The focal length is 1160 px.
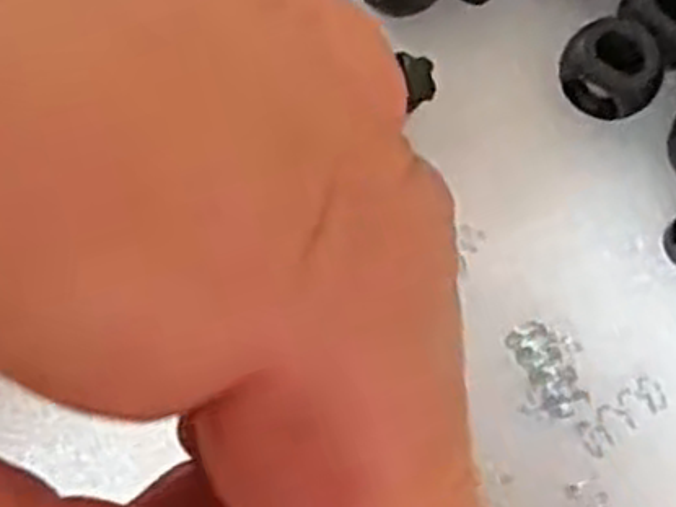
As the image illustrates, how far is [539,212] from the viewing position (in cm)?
21.1

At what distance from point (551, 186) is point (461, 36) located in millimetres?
33

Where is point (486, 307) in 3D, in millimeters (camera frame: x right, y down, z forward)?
(26, 9, 201)

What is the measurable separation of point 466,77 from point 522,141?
1.6 cm

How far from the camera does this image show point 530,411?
19.5 centimetres

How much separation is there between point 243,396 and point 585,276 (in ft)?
0.480

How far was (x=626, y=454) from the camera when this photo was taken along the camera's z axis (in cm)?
19.4

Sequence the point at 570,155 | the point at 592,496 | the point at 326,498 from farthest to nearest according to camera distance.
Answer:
the point at 570,155 → the point at 592,496 → the point at 326,498

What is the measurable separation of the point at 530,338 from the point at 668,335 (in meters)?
0.026

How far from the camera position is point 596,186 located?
0.213 meters

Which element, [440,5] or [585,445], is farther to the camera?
[440,5]

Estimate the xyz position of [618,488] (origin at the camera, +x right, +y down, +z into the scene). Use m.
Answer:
(0.047, 0.039, 0.192)

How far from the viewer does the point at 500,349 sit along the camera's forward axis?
0.649 ft

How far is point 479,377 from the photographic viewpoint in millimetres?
196

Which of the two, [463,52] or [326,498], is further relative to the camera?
[463,52]

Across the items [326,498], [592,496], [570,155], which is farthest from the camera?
[570,155]

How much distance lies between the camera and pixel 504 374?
0.645ft

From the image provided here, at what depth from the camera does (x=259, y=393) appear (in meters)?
0.069

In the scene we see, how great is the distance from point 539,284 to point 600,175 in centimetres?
2.5

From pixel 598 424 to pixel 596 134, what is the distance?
0.181 feet

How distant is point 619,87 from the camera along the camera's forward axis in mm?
209

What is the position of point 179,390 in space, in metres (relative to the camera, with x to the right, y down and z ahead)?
(-0.010, 0.008, 0.071)
